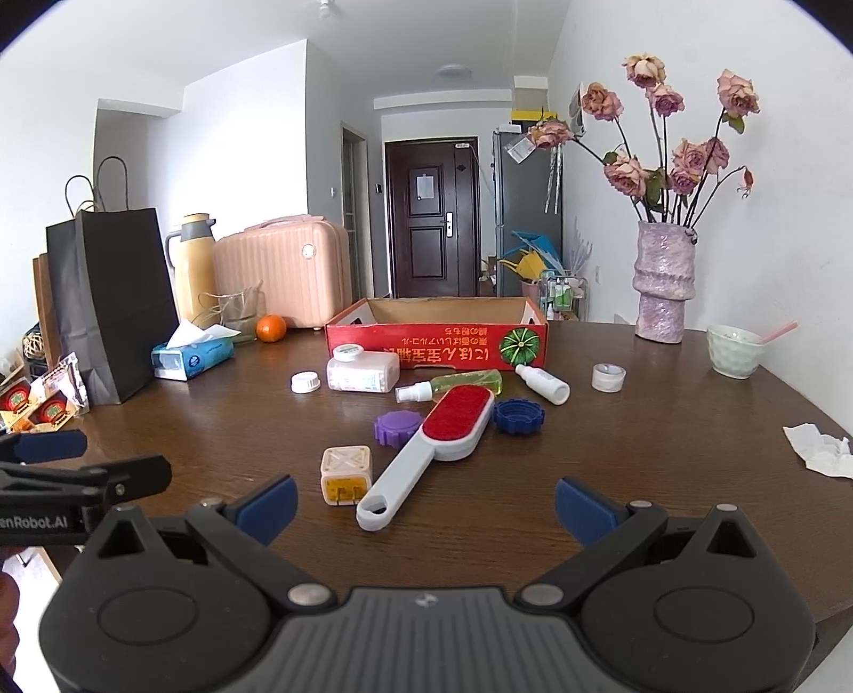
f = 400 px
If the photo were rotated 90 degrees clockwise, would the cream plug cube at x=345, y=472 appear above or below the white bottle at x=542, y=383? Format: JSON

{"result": "above"}

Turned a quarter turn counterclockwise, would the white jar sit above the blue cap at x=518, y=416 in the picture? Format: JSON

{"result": "no"}

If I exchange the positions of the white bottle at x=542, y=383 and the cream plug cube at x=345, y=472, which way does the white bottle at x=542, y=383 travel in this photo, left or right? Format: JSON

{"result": "left"}

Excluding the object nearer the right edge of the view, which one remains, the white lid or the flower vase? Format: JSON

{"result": "the white lid"}

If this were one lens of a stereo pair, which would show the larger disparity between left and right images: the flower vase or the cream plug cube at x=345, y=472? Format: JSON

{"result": "the cream plug cube"}

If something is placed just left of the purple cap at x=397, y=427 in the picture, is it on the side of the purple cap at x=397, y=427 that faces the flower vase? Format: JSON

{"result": "no"}

